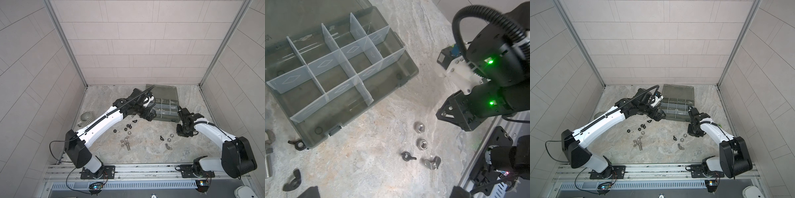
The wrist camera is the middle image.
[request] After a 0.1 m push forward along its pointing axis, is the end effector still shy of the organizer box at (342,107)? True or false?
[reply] True.
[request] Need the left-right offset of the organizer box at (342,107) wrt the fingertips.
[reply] 0.096 m to the left.
